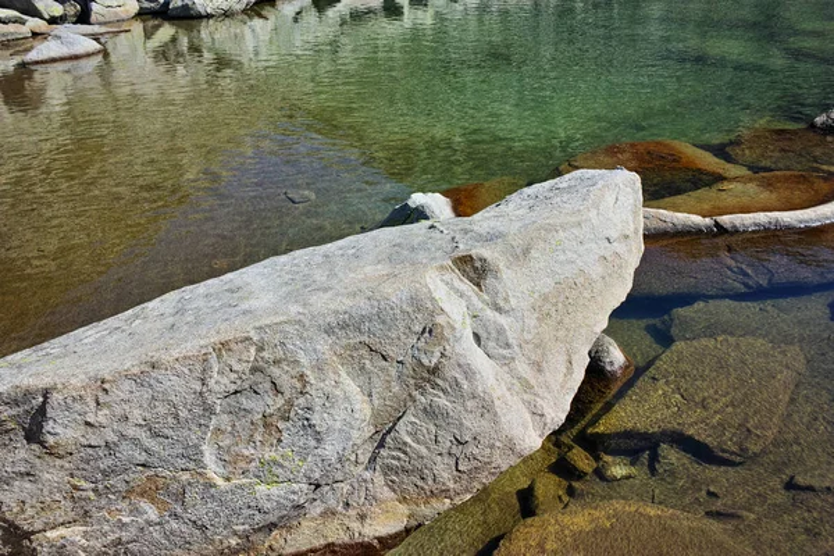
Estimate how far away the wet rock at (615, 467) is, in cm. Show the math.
Edge pixels: (597, 466), (638, 472)
Physical size ≈ 25.9 cm
Apparent size = sqrt((638 - 597)^2 + (472 - 466)^2) = 41 px
Focal length ≈ 640 px
Depth = focal length * physical size / apparent size = 640 * 25.9 / 41 = 404.3 cm
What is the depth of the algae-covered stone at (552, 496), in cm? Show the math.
Edge pixels: (547, 472), (547, 514)
Physical size ≈ 25.1 cm
Apparent size = 514 - 472 = 42 px
Depth = focal length * physical size / apparent size = 640 * 25.1 / 42 = 382.5 cm
